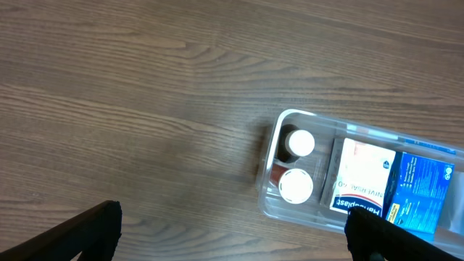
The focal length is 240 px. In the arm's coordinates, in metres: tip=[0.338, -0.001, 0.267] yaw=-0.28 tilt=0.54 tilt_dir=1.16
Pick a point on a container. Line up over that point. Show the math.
Container: pixel (332, 127)
Where the gripper would land: (217, 165)
Offset right in the picture ≈ 0.151 m
Offset up in the picture ≈ 0.057 m
Picture right, in the arm's axes = (cos(yaw), sin(yaw)) = (cos(-0.28), sin(-0.28)) = (0.961, -0.276)
Picture up, in the arm's axes = (-sin(yaw), cos(yaw)) = (0.276, 0.961)
Move = offset right · picture right + offset up · picture up = 0.151 · (0.961, -0.276) + 0.057 · (0.276, 0.961) = (0.161, 0.013) m
Goal = tip + move = (0.338, -0.001) + (0.161, 0.013) = (0.499, 0.012) m
Length of the move = √(0.161² + 0.013²) = 0.162 m
Lined up before moving (within 0.02 m)? 0.162 ≥ 0.02, so no
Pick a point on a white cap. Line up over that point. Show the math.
White cap: pixel (295, 182)
Where the gripper would land: (217, 165)
Offset right in the picture ≈ 0.073 m
Offset up in the picture ≈ -0.006 m
Picture right, in the arm's axes = (cos(yaw), sin(yaw)) = (cos(-0.28), sin(-0.28)) = (0.961, -0.276)
Picture up, in the arm's axes = (-sin(yaw), cos(yaw)) = (0.276, 0.961)
Move = offset right · picture right + offset up · picture up = 0.073 · (0.961, -0.276) + (-0.006) · (0.276, 0.961) = (0.068, -0.026) m
Goal = tip + move = (0.338, -0.001) + (0.068, -0.026) = (0.406, -0.027) m
Length of the move = √(0.068² + (-0.026)²) = 0.073 m
Lined up before moving (within 0.02 m)? 0.073 ≥ 0.02, so no
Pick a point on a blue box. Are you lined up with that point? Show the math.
Blue box: pixel (421, 175)
Where the gripper would land: (217, 165)
Offset right in the picture ≈ 0.299 m
Offset up in the picture ≈ -0.009 m
Picture right, in the arm's axes = (cos(yaw), sin(yaw)) = (cos(-0.28), sin(-0.28)) = (0.961, -0.276)
Picture up, in the arm's axes = (-sin(yaw), cos(yaw)) = (0.276, 0.961)
Move = offset right · picture right + offset up · picture up = 0.299 · (0.961, -0.276) + (-0.009) · (0.276, 0.961) = (0.285, -0.091) m
Goal = tip + move = (0.338, -0.001) + (0.285, -0.091) = (0.623, -0.092) m
Length of the move = √(0.285² + (-0.091)²) = 0.299 m
Lined up (within 0.02 m)? 0.299 ≥ 0.02, so no
